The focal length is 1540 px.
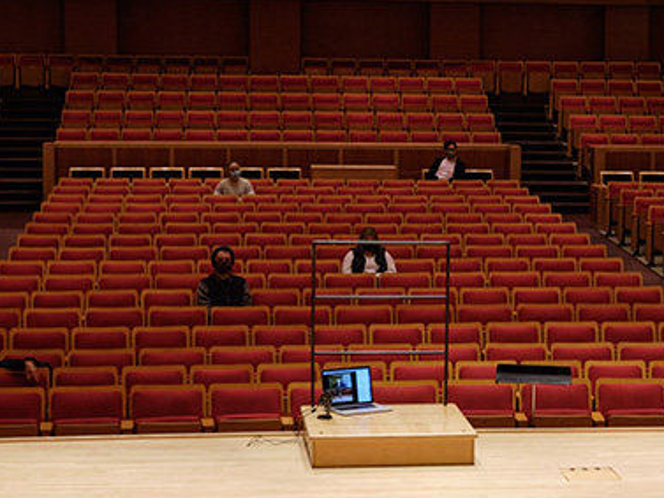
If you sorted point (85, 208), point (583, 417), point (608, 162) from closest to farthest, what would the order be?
point (583, 417), point (85, 208), point (608, 162)

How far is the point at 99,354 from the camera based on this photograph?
965cm

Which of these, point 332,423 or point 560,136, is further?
point 560,136

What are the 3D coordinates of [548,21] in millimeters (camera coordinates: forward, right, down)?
(26497, 3753, -3952)

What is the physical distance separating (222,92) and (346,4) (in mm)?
3957

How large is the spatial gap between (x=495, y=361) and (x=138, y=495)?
3.34 metres

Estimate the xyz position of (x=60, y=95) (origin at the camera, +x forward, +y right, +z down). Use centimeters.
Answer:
(2458, -418, -239)

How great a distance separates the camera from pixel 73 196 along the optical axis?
54.3 ft

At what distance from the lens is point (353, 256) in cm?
1175

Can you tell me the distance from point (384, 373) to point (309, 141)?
12019 millimetres

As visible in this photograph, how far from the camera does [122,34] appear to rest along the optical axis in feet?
86.3

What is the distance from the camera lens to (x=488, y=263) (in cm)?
1261

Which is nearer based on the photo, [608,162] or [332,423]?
[332,423]

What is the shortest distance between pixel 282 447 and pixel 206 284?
11.8 ft

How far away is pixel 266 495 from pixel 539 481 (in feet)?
3.86

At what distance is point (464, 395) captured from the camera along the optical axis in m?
8.50

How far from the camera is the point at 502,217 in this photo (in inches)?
601

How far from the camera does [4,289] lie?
39.3ft

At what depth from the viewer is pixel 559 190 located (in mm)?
21102

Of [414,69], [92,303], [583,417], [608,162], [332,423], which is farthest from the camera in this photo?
[414,69]

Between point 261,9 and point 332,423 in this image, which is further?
point 261,9

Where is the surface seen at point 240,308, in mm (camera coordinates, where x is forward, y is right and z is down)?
(10668, -617, 409)

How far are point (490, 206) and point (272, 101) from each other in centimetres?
762
